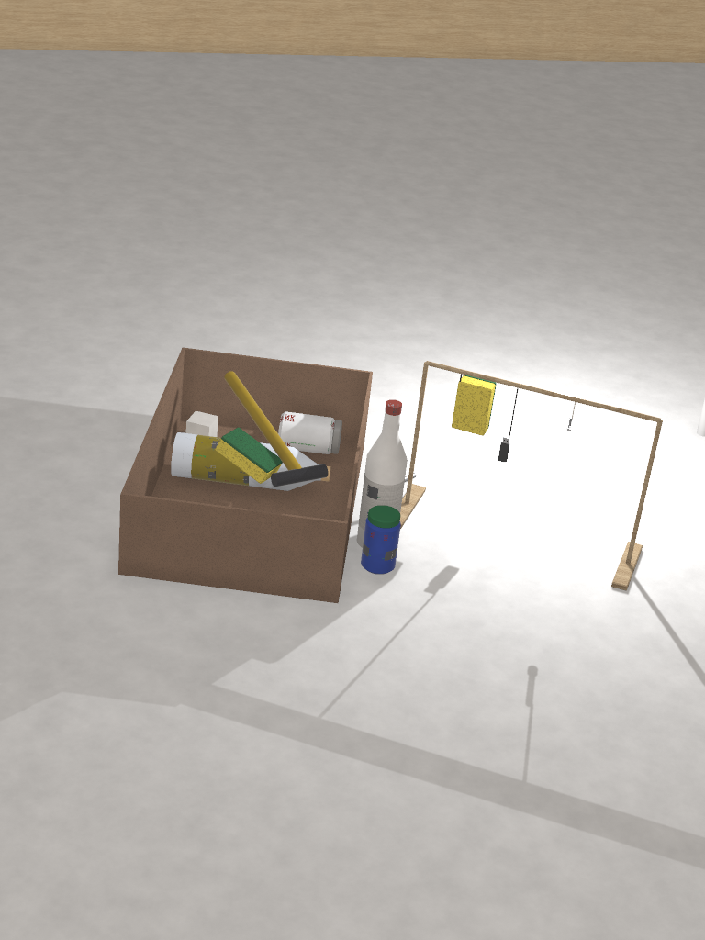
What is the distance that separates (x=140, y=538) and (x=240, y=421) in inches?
23.83

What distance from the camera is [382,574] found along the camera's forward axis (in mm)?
2876

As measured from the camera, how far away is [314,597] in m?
2.78

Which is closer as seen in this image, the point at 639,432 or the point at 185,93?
the point at 639,432

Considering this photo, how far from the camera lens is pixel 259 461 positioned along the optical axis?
2970 millimetres

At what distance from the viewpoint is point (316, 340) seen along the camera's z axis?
3.71 m

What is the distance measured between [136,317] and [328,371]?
70.8 centimetres

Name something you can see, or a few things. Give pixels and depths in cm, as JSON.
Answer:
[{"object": "cube", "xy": [202, 424], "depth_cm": 319.0}, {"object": "sponge", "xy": [249, 454], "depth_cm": 297.0}]

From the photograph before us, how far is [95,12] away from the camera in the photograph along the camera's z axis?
5533mm

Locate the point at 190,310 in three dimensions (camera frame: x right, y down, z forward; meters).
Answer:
(-0.396, -0.389, 3.784)

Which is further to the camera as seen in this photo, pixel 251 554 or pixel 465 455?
pixel 465 455

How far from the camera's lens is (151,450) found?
2.96 meters

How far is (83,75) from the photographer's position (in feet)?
17.49

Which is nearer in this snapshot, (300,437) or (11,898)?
(11,898)

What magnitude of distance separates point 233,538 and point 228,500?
31.5 cm

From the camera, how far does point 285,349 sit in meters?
3.65

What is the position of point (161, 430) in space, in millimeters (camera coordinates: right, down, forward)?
(-376, -78, 3041)

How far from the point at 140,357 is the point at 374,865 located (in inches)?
64.25
